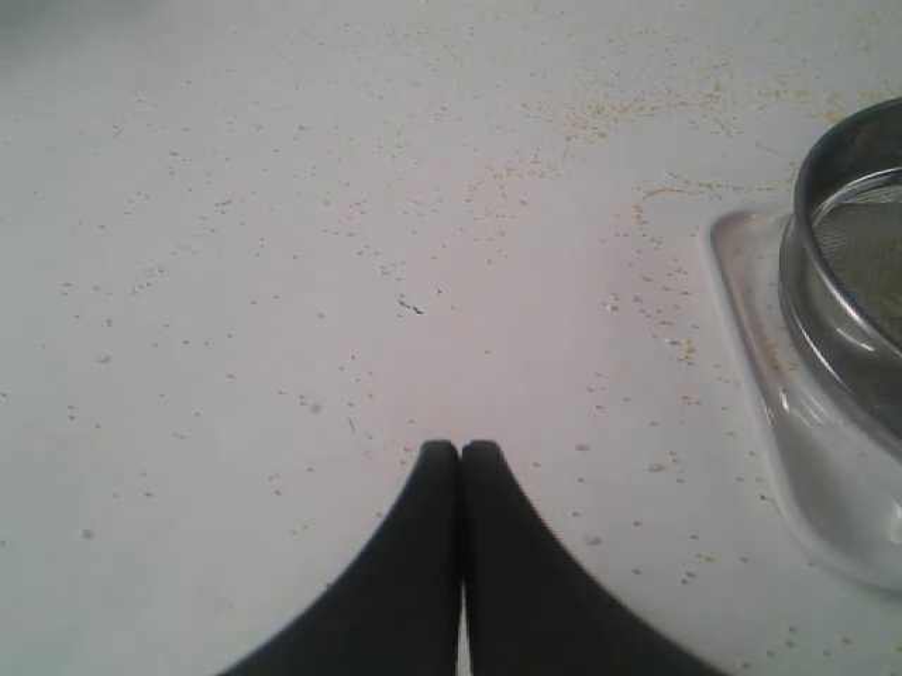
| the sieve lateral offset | Right 182 millimetres |
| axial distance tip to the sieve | 216 millimetres |
